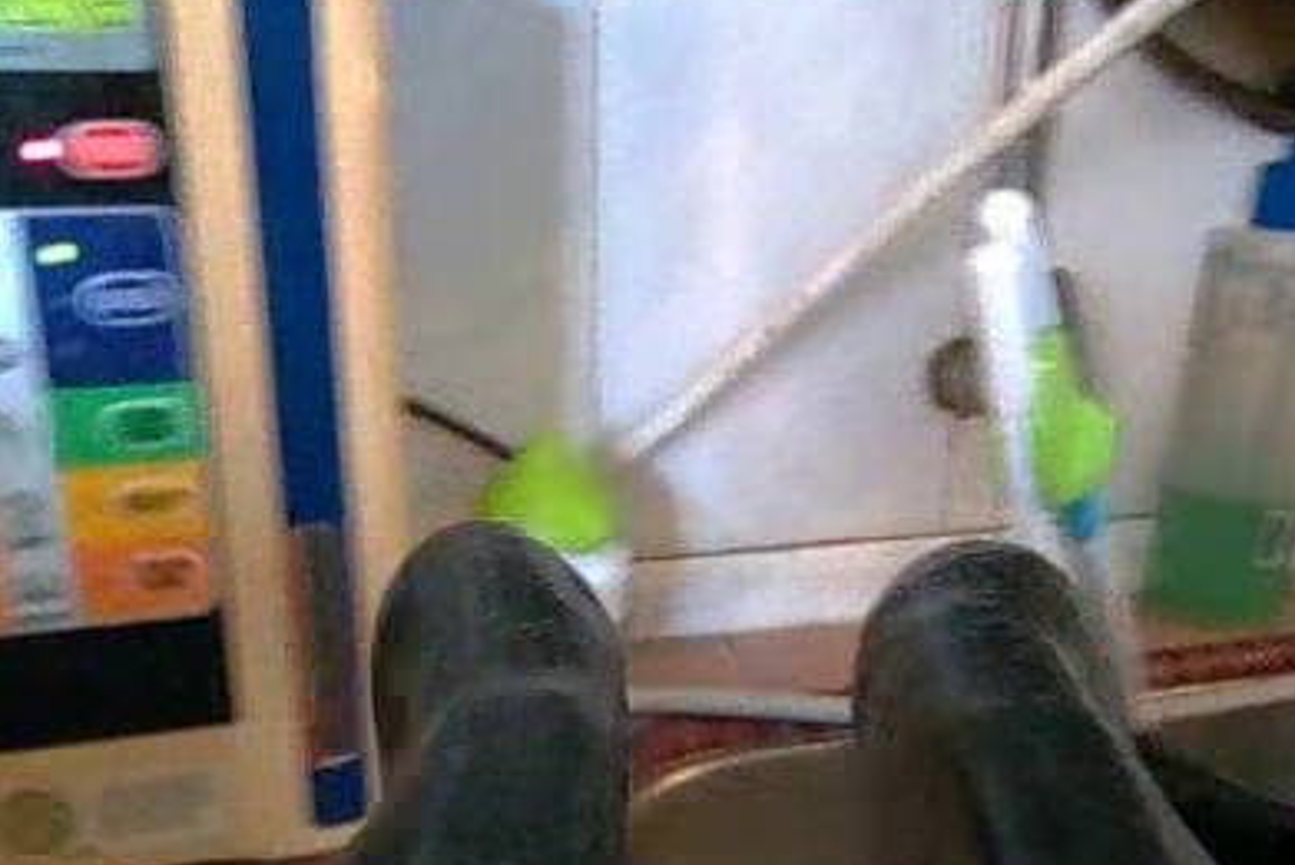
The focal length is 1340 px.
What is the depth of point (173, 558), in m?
0.331
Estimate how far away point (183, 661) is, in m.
0.341
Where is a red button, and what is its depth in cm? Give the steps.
Position in the image: (107, 150)
Endpoints: (64, 149), (163, 149)
Apparent span = 163 - 64 = 99 px
Physical span ≈ 2.1 cm
Distance = focal length * physical span / apparent span = 1340 * 2.1 / 99 = 28.4 cm
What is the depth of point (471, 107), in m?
0.481
